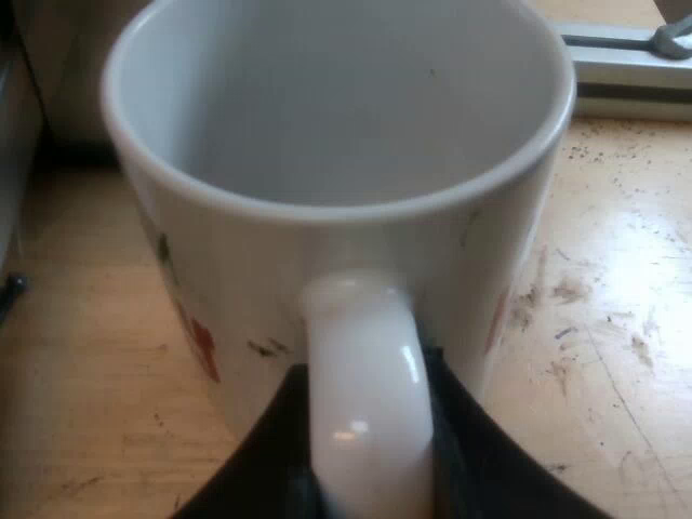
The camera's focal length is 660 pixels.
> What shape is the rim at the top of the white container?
Round
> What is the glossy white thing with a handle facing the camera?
A mug
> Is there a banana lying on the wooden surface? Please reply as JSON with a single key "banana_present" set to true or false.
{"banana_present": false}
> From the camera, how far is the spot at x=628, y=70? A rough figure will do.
Around 29 centimetres.
